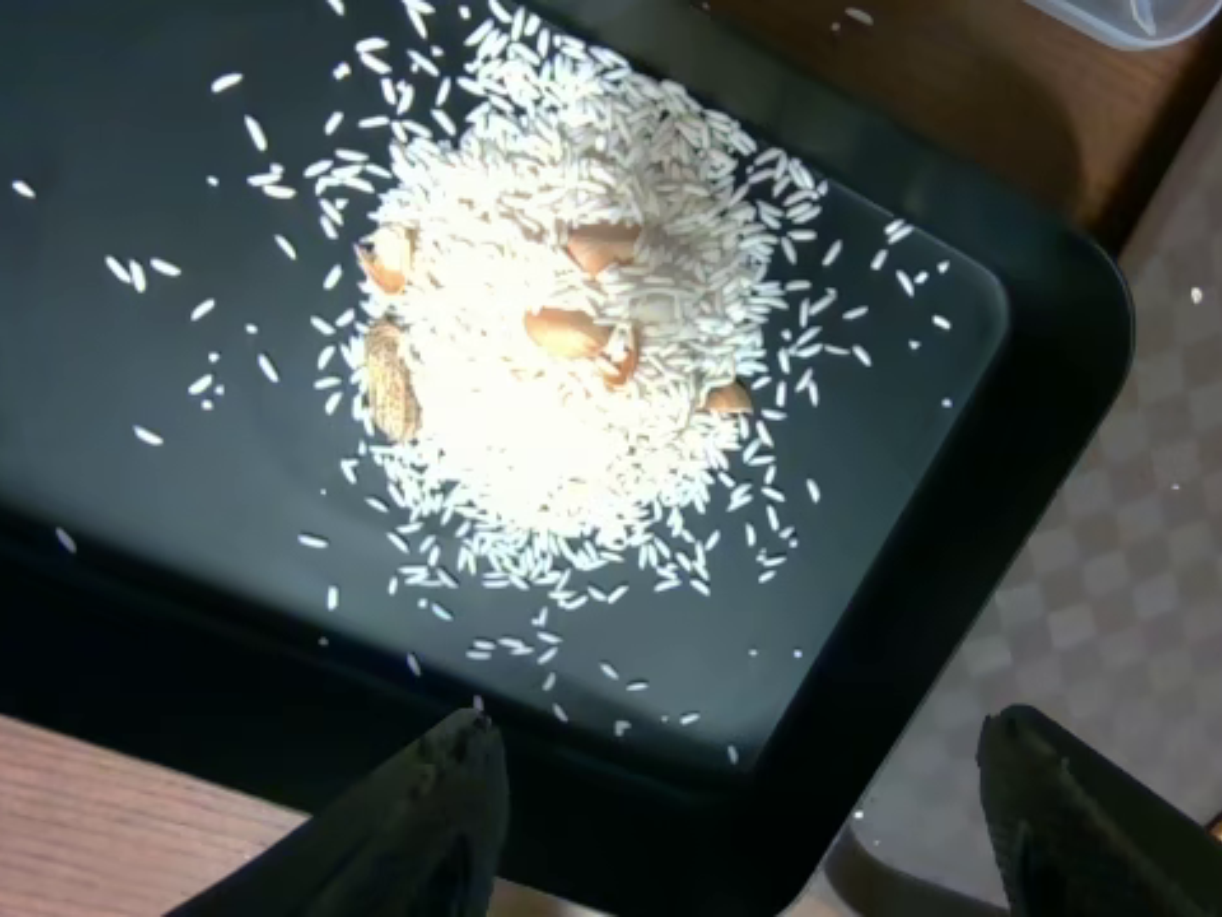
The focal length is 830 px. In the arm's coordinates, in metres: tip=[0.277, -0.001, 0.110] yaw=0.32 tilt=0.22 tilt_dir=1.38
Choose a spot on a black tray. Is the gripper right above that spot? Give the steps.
Black tray: pixel (95, 640)
Going straight down, the gripper lands at: (683, 475)
Gap right in the picture ~ -0.137 m
Gap up in the picture ~ -0.035 m
Picture right, in the arm's axes = (cos(yaw), sin(yaw)) = (cos(0.32), sin(0.32)) = (0.949, 0.315)
Picture up, in the arm's axes = (-sin(yaw), cos(yaw)) = (-0.315, 0.949)
Move = gap right * picture right + gap up * picture up = -0.137 * (0.949, 0.315) + (-0.035) * (-0.315, 0.949) = (-0.119, -0.076) m
Target = tip + move = (0.277, -0.001) + (-0.119, -0.076) = (0.158, -0.077) m
Distance to move = sqrt((-0.119)**2 + (-0.076)**2) = 0.141 m
Lined up (within 0.02 m)? 0.141 >= 0.02, so no
